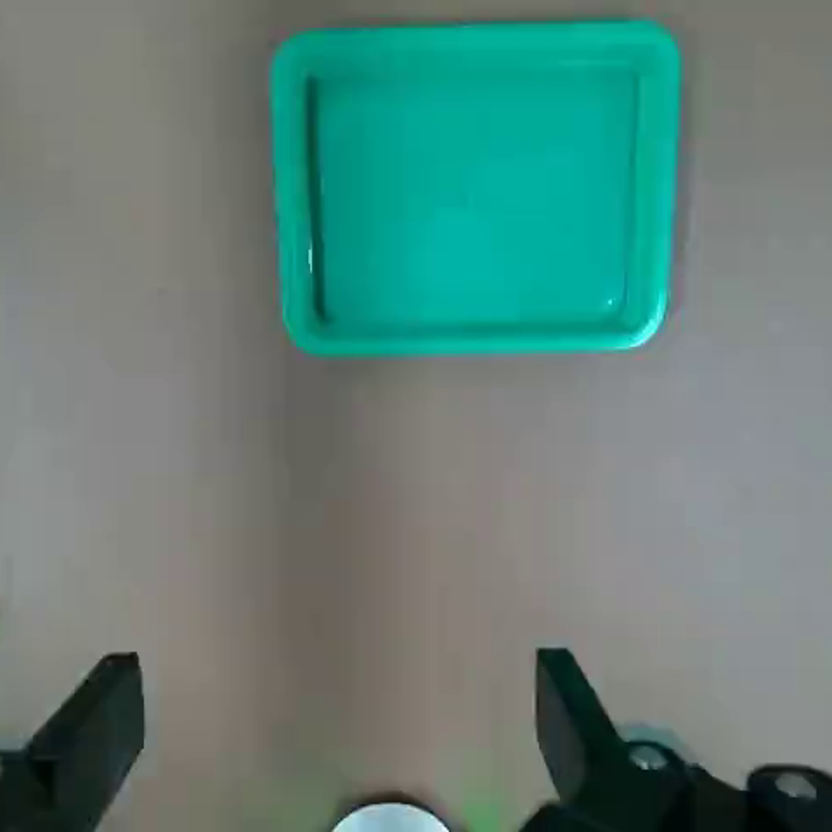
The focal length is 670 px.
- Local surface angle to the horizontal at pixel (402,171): 0 deg
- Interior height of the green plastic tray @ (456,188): 2.2 centimetres
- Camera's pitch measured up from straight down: 12 deg
